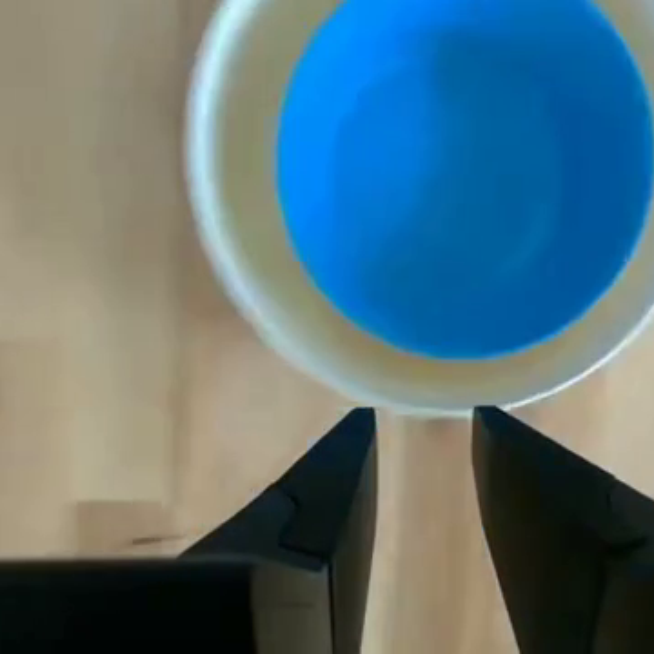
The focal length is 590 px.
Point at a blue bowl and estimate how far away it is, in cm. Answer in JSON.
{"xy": [467, 142], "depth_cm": 21.4}
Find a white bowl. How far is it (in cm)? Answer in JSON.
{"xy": [262, 29], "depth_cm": 16.9}
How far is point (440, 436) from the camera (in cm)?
24.8
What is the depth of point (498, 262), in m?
0.223
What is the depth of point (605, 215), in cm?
19.5
